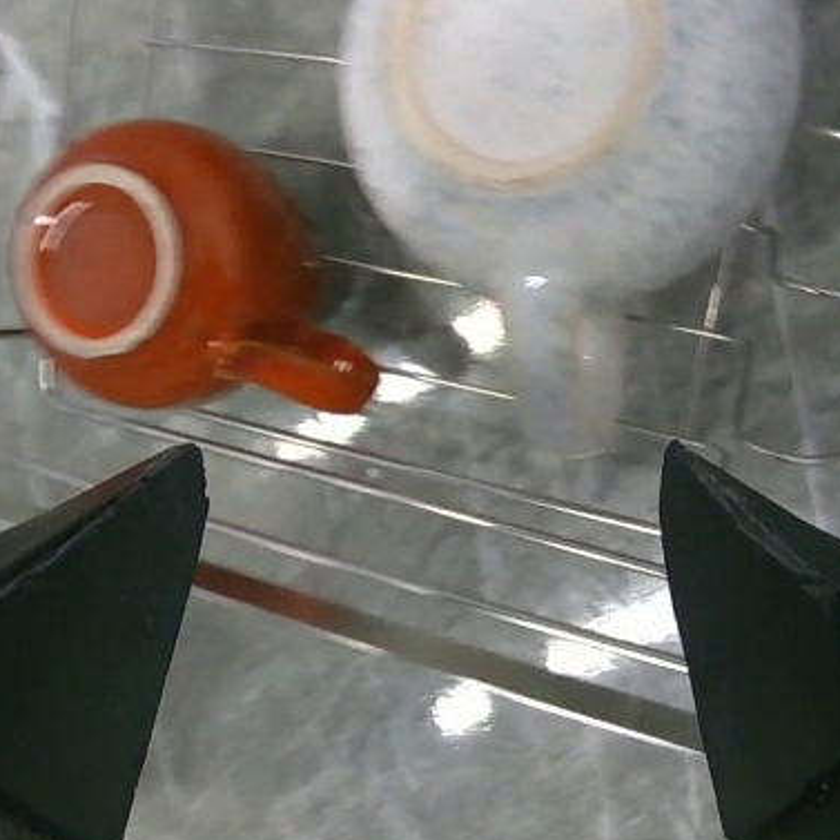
After spinning the image a full circle, would the white mug at <569, 61> lie left or right of centre?
=> right
Suppose the white mug at <569, 61> gets towed away from the orange-red mug at <141, 261>. Which side of the white mug at <569, 61> is at the back, left or right?
=> left
If arms enter from the left and right edges of the photo and the nearer arm always does the grasp, should the right arm take the orange-red mug at <141, 261>?
=> no
